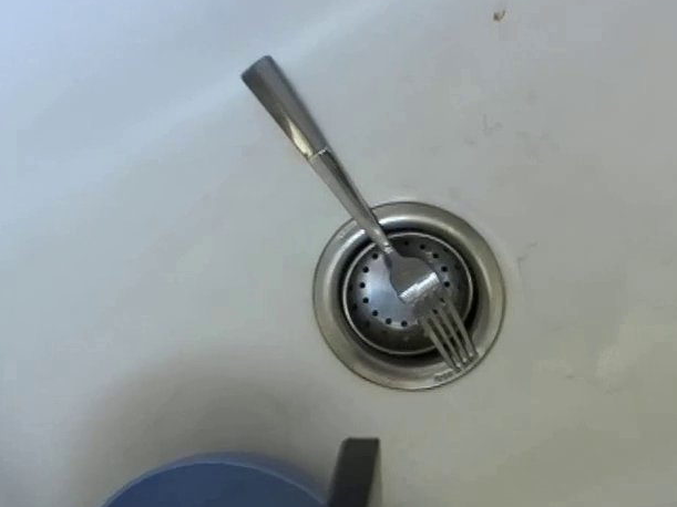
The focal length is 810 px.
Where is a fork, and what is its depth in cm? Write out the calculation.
Pixel: (414, 281)
Edges: (256, 61), (473, 362)
Apparent size = sqrt((473 - 256)^2 + (362 - 61)^2) = 371 px
Actual size: about 20.8 cm
Depth = focal length * actual size / apparent size = 810 * 20.8 / 371 = 45.4 cm
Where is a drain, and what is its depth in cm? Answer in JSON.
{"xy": [376, 337], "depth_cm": 49.3}
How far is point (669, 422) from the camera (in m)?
0.490
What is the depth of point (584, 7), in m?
0.429
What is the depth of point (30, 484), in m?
0.493
